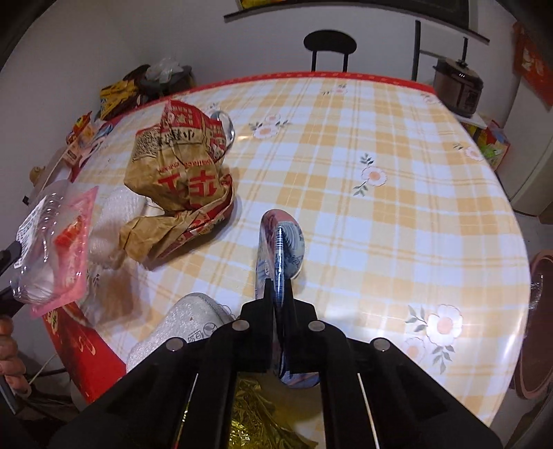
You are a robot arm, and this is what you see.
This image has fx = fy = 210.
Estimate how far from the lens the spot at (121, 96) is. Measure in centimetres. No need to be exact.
It's 75 centimetres away.

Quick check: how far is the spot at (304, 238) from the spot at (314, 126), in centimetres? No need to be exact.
Roughly 18 centimetres in a straight line.

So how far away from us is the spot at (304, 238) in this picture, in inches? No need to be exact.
About 8 inches from the camera.

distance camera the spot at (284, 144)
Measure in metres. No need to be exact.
0.28 metres or so.

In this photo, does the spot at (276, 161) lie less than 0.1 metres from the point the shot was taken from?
No.

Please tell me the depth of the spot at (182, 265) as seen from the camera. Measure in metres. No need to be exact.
I'd estimate 0.22 metres.

